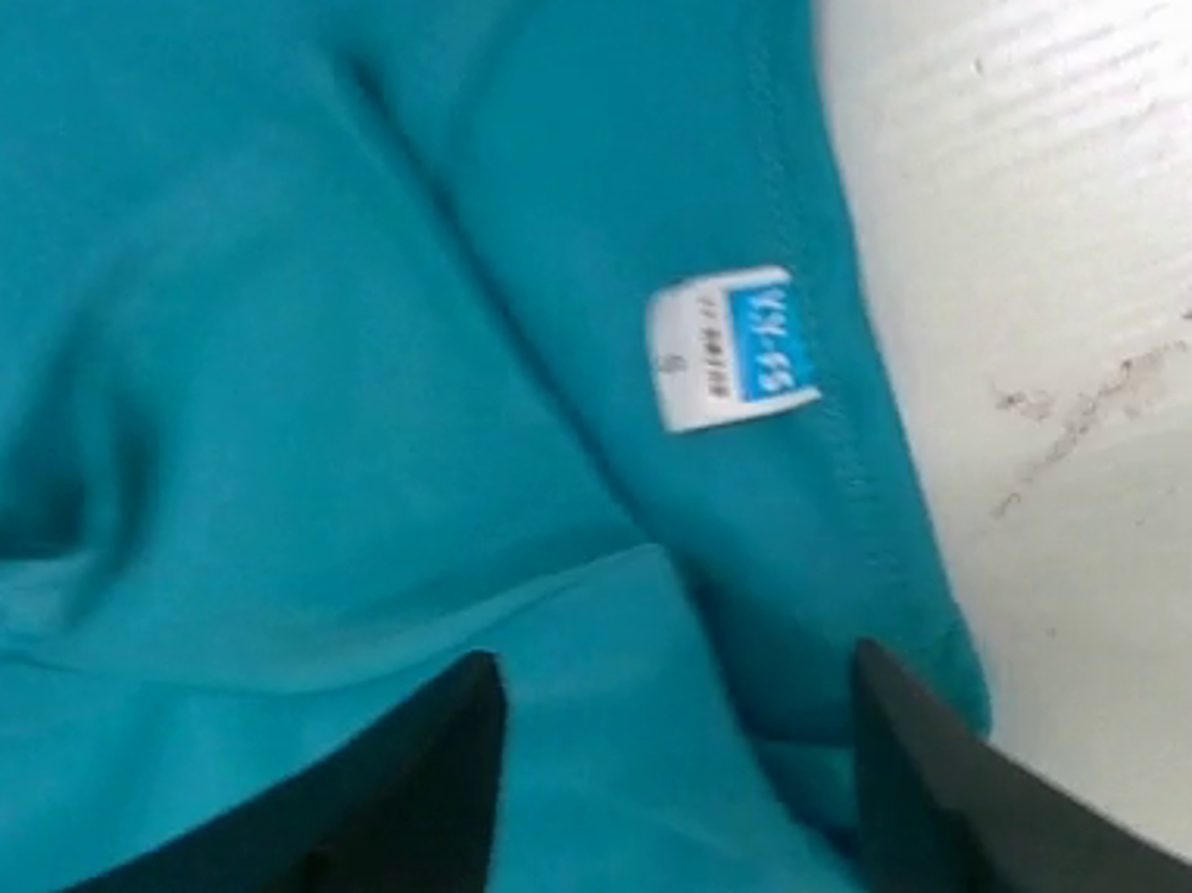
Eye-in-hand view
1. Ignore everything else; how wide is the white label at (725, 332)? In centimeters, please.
A grasp on the white label at (725, 332) requires a jaw opening of about 2.7cm.
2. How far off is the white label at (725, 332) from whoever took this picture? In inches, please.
Along the camera's viewing axis, the white label at (725, 332) is 8.4in out.
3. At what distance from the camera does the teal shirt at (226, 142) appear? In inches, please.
In this image, the depth of the teal shirt at (226, 142) is roughly 9.5in.
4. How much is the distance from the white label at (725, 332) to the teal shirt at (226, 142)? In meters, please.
Going straight from the white label at (725, 332) to the teal shirt at (226, 142) covers 0.111m.
